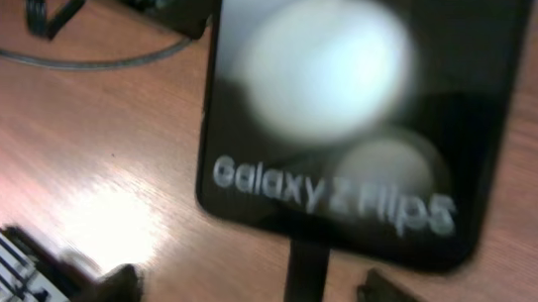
end effector tip to the phone at 362,75 distance: 2.5in
